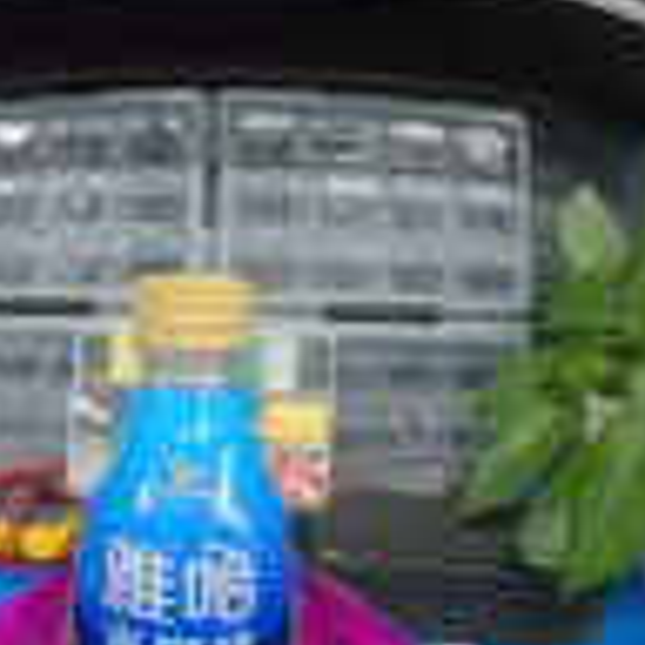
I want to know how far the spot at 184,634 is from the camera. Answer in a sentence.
That's 102 millimetres.

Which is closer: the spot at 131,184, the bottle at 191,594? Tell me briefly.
Going with the bottle at 191,594.

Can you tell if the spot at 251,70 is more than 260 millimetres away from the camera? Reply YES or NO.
YES

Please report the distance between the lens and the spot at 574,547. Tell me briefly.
About 269 millimetres from the camera.

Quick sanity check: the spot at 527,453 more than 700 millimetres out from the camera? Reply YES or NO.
NO

